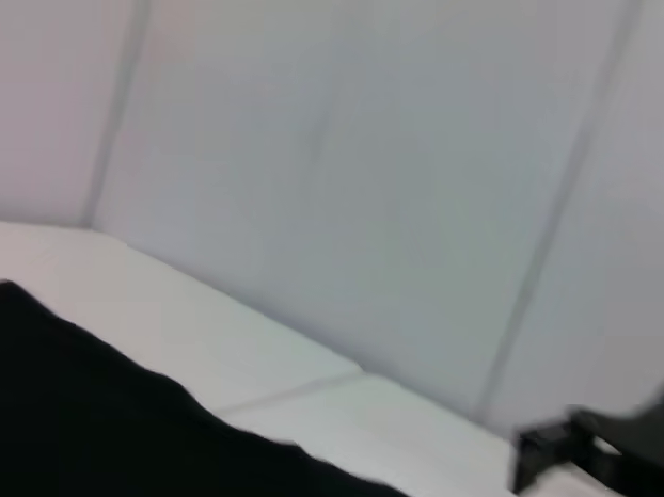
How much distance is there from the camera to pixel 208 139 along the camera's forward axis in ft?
3.484

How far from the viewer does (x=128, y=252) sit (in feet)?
3.496

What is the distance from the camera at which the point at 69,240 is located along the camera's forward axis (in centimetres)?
100.9

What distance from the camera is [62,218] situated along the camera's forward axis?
1098 mm

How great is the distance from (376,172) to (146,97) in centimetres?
43.4

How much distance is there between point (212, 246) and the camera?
1.066 m

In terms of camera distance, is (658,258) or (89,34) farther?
(89,34)

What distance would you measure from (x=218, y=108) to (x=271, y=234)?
0.735 ft

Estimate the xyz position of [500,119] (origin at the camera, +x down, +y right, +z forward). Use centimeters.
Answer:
(-17.1, 22.3, 87.2)

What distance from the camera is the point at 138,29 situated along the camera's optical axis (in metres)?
1.085

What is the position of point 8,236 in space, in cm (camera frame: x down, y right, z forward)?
(-1.7, -45.2, 91.2)

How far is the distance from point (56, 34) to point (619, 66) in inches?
31.07

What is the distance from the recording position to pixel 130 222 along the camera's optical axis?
3.699ft

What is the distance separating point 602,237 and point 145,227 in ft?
2.365

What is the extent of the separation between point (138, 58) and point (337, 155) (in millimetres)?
411

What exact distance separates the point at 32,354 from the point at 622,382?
670 mm

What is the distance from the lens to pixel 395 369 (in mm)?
937

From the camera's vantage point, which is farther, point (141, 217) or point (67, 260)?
point (141, 217)

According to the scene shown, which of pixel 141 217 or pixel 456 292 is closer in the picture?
pixel 456 292

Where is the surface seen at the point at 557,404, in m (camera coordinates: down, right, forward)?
(0.201, 0.290, 0.843)

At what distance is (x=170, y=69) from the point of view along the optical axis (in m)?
1.084
